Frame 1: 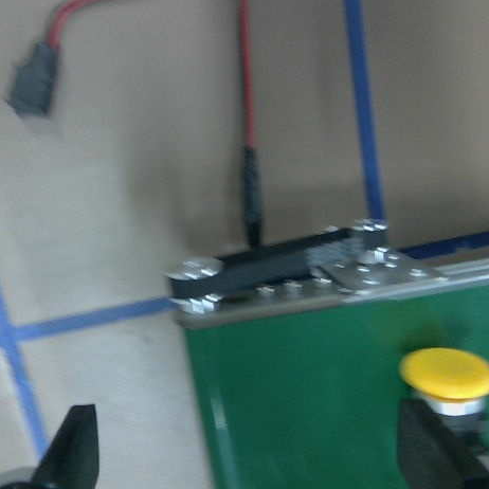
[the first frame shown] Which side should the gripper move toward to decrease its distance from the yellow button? right
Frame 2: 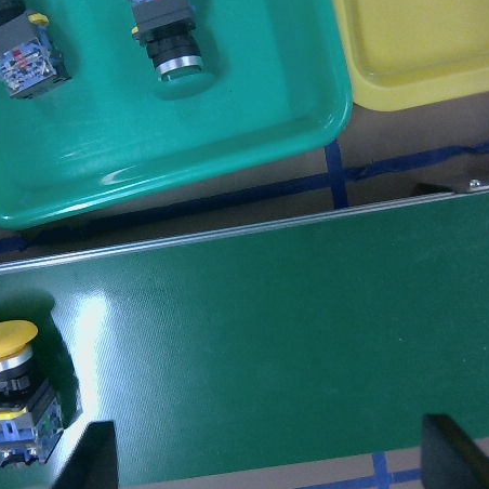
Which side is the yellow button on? left
